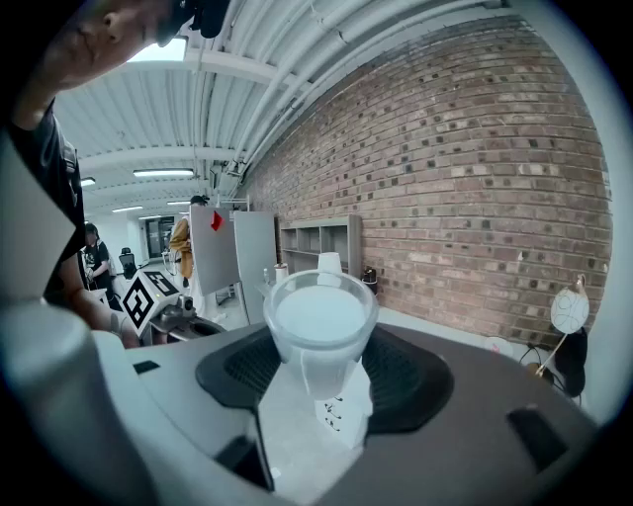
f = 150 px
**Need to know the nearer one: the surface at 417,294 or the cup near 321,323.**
cup near 321,323

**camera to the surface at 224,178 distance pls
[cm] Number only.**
302.1

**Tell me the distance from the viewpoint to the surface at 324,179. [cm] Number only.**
116.2

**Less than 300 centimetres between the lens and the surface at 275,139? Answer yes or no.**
Yes

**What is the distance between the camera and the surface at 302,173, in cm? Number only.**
139.0

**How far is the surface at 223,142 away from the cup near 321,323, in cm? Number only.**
332.1

